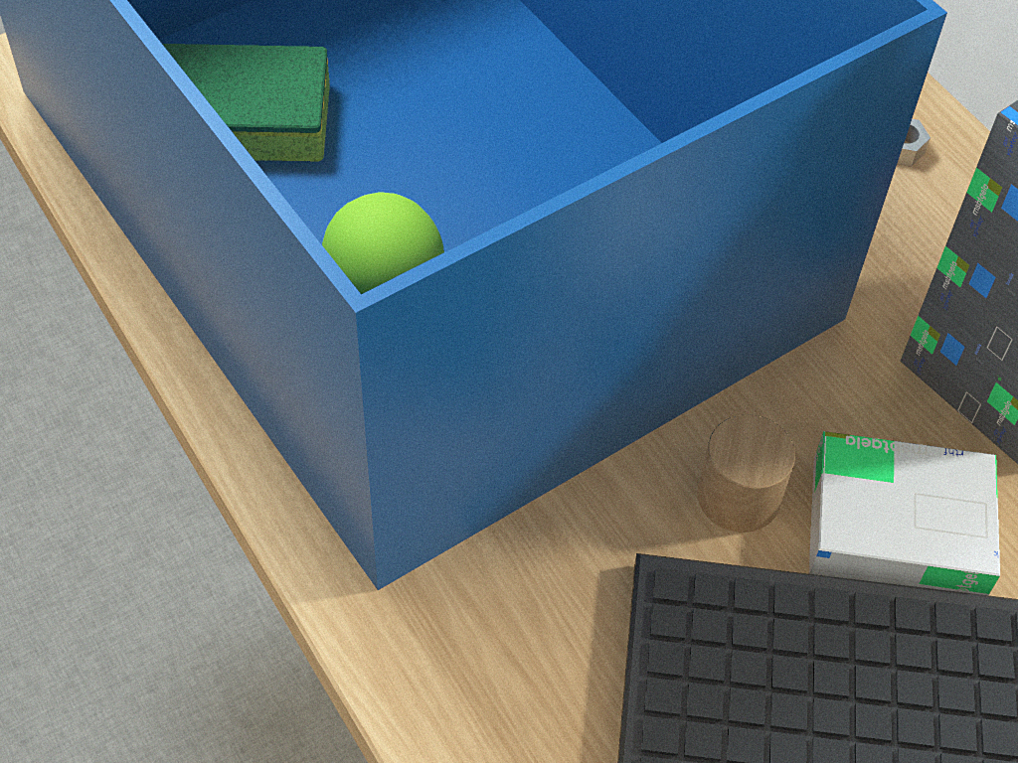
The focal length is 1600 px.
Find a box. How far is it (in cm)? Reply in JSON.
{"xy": [905, 514], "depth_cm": 77.3}
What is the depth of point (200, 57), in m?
0.929
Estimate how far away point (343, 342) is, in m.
0.622
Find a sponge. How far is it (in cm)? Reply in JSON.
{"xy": [263, 94], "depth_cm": 91.3}
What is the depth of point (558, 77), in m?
0.970
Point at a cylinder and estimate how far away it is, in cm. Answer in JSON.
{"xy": [746, 473], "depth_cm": 76.4}
